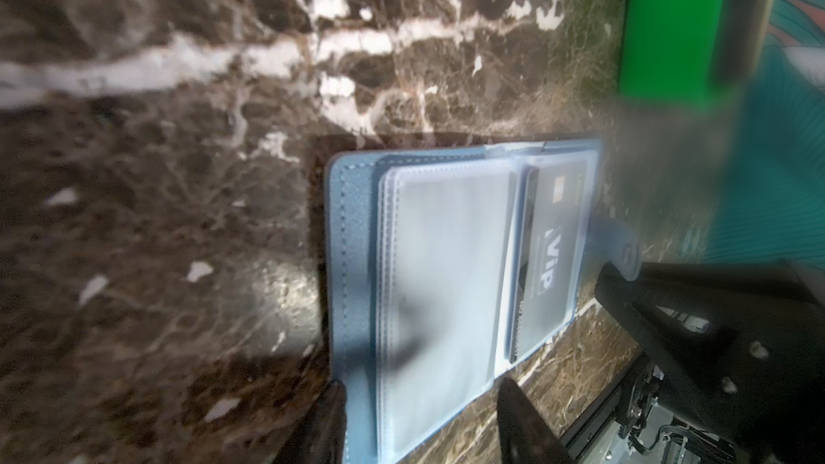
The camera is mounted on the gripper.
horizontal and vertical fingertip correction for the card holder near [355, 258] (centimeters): left by 1.6, then up by 3.9
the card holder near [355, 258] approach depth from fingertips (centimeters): 1.0
